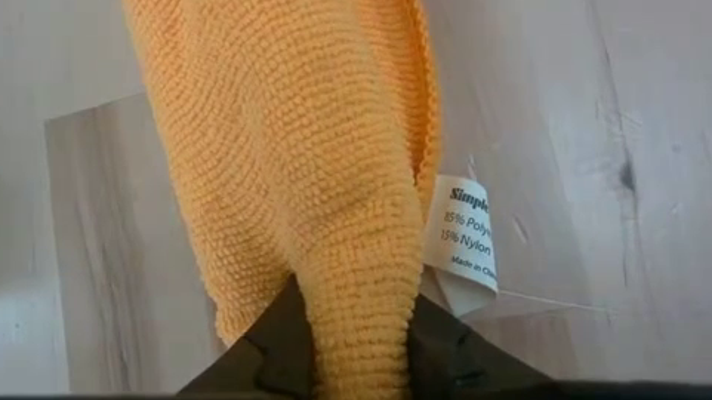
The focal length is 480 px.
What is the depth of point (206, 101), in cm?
10.2
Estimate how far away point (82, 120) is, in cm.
15.4
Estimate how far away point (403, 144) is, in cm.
9.7
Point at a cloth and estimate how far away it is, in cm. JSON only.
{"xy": [279, 22], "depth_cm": 9.3}
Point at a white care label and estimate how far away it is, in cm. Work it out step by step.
Location: (459, 245)
Opposite edges: (451, 177), (464, 313)
Size in pixels = sqrt((464 - 451)^2 + (313 - 177)^2) = 137 px
Physical size ≈ 3.3 cm
Distance = focal length * physical size / size in pixels = 480 * 3.3 / 137 = 11.6 cm
